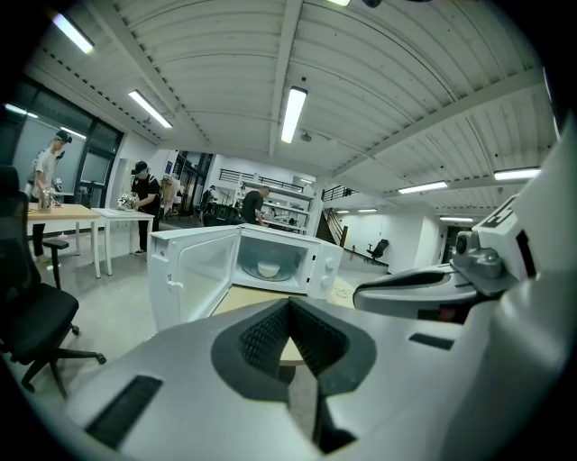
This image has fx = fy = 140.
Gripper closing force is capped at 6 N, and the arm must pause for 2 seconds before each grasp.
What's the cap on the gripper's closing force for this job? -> 6 N
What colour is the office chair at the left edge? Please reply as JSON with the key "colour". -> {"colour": "black"}
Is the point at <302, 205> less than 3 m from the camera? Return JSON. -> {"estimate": false}
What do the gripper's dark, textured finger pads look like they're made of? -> They look like they're made of black rubber or a similar soft plastic.
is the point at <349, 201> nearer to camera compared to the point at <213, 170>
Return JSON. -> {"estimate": false}
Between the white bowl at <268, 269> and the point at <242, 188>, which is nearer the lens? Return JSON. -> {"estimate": "white bowl at <268, 269>"}
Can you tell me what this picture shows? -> A robot gripper faces an open white microwave with a bowl inside, in a large bright workshop where a few people stand in the background.
